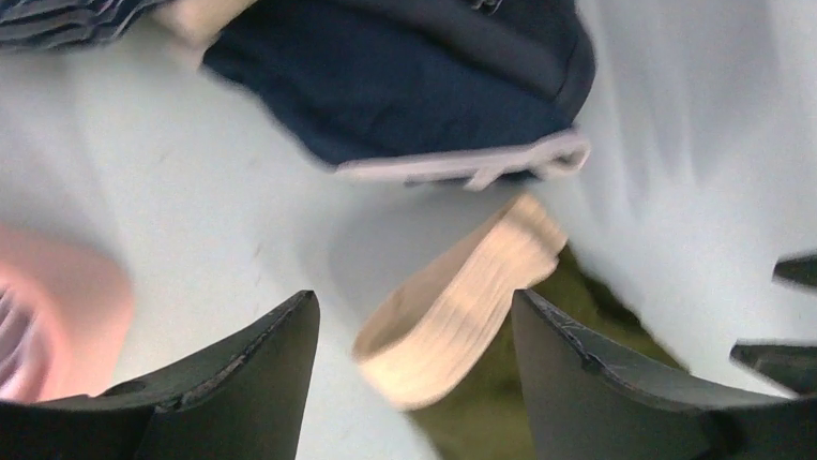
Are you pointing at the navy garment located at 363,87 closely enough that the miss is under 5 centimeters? Yes
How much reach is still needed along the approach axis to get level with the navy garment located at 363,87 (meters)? 0.095 meters
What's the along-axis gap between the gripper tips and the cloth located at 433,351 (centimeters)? 1.5 centimeters
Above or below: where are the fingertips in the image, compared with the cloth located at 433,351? Above
